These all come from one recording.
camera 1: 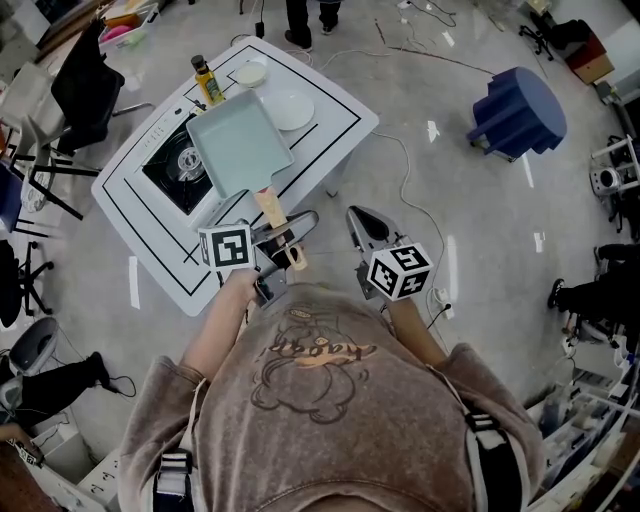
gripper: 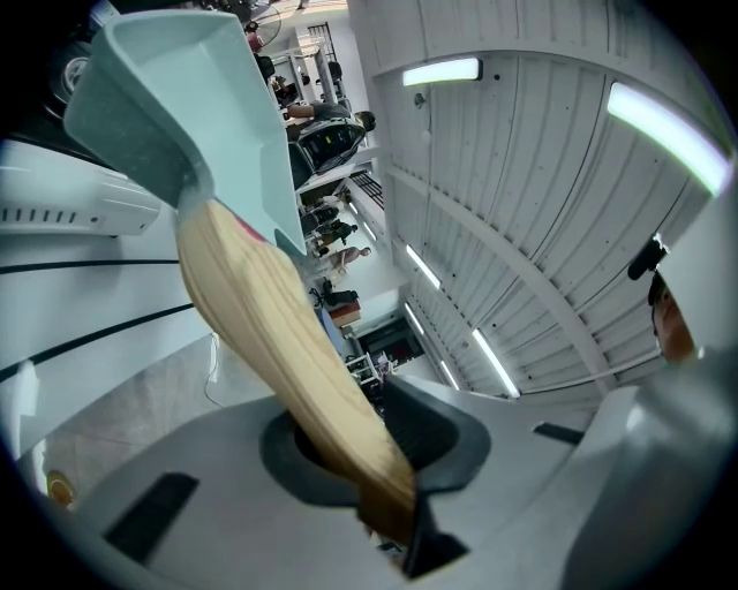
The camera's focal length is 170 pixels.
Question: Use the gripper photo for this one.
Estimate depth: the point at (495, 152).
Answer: around 4.2 ft

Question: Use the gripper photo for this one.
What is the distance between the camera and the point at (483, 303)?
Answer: around 8.6 ft

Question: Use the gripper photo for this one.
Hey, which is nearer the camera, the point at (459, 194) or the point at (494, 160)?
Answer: the point at (494, 160)

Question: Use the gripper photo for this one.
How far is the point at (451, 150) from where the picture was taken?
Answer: around 5.8 ft

